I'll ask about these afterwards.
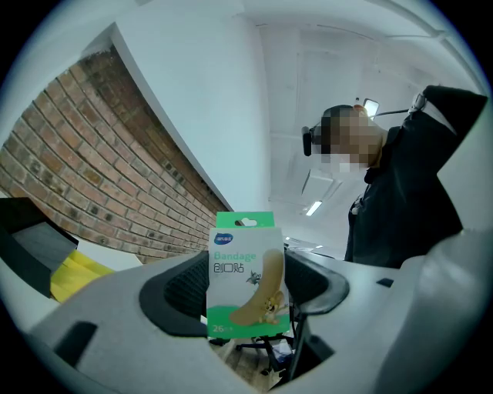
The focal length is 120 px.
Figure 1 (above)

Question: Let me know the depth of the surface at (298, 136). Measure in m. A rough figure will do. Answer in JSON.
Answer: {"answer_m": 2.0}

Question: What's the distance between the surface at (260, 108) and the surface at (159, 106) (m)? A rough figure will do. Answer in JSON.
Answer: {"answer_m": 1.4}

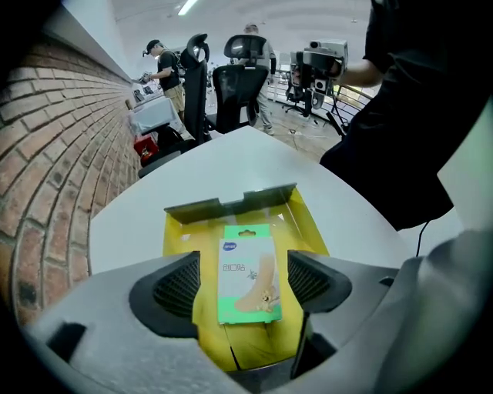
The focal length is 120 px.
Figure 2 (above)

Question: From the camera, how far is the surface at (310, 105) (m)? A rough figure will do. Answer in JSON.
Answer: {"answer_m": 2.0}

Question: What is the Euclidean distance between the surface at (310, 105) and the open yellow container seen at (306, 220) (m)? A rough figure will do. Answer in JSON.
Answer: {"answer_m": 3.1}

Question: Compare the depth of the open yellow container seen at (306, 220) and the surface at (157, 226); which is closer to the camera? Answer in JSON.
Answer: {"answer": "open yellow container seen at (306, 220)"}

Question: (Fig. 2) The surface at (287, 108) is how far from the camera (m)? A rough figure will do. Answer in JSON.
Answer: {"answer_m": 2.7}

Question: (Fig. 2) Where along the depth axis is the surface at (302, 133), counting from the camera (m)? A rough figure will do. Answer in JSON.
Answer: {"answer_m": 1.9}

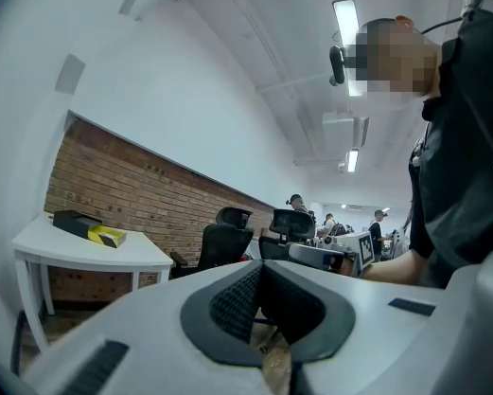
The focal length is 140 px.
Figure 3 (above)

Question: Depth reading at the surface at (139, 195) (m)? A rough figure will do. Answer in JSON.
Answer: {"answer_m": 1.1}

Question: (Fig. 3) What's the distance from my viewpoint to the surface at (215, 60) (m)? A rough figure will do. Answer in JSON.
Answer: {"answer_m": 1.3}

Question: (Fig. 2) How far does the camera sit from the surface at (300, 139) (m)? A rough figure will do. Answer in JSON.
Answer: {"answer_m": 1.7}

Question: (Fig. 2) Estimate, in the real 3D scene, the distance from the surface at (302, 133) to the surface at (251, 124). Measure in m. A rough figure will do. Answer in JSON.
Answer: {"answer_m": 1.3}

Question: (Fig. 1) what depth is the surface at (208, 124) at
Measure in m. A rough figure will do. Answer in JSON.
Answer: {"answer_m": 0.7}

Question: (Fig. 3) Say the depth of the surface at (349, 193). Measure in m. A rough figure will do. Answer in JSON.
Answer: {"answer_m": 3.7}

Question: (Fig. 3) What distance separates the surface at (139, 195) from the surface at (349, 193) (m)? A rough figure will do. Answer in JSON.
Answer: {"answer_m": 4.8}

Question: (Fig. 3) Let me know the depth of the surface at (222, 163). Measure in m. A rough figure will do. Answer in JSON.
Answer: {"answer_m": 1.6}

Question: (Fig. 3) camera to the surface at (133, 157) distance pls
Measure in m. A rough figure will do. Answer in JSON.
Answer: {"answer_m": 1.0}

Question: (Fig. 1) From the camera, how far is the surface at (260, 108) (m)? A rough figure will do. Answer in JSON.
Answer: {"answer_m": 1.4}

